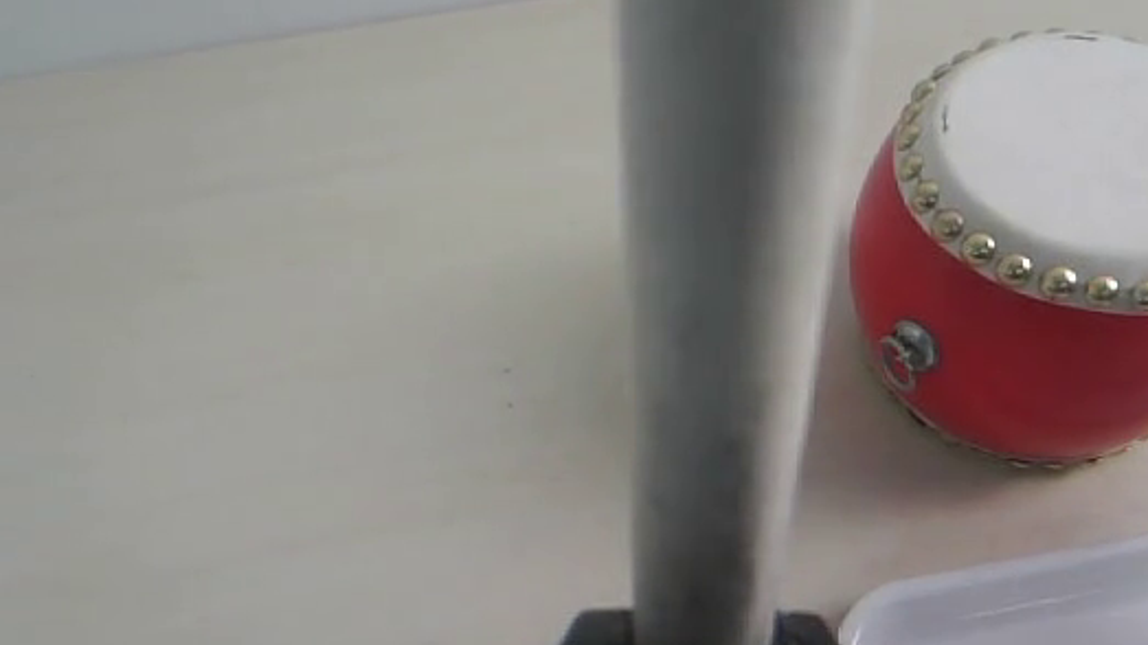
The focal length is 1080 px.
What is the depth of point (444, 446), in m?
0.411
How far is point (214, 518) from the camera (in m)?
0.392
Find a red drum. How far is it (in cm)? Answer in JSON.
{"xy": [1076, 209], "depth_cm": 33.5}
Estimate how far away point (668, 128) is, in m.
0.063
